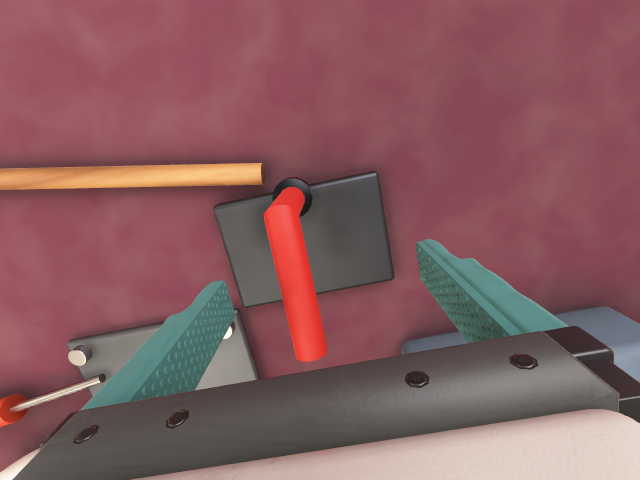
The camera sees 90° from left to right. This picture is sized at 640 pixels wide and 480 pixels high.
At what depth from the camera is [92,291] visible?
10.81 inches

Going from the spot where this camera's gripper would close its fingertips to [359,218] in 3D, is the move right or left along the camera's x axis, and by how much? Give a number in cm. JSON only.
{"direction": "right", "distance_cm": 2.9}

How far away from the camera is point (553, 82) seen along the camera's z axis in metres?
0.227

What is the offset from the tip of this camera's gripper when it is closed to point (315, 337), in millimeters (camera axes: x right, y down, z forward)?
(-4, 27, -21)

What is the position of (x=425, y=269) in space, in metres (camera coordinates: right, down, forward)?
(0.055, 0.015, 0.164)

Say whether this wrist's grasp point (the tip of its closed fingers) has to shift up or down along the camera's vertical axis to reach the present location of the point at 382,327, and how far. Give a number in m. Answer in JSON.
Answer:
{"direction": "down", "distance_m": 0.054}

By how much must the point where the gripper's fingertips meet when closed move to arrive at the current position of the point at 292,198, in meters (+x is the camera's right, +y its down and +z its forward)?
(-0.017, -0.047, -0.007)

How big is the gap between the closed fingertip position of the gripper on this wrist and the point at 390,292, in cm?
10.8

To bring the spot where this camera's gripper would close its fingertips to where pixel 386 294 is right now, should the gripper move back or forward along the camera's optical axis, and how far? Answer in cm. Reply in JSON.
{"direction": "forward", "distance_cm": 8.9}

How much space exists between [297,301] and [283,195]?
0.062 m

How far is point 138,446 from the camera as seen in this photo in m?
0.062

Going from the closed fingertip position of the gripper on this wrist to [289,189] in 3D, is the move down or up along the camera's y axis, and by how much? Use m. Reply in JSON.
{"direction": "up", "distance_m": 0.056}

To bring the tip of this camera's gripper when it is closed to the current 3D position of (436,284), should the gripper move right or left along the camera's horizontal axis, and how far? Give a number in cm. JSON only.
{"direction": "right", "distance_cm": 5.3}

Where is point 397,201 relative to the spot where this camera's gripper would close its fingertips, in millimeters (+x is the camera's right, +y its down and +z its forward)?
(60, -54, 67)

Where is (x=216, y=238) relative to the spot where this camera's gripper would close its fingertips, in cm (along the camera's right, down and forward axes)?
(-8.6, -2.5, 7.6)

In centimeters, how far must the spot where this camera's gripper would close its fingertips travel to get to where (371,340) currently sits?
12.9

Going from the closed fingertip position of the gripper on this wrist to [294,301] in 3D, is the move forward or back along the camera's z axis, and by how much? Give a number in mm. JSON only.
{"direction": "back", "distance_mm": 24}

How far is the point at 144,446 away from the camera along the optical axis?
2.42 inches
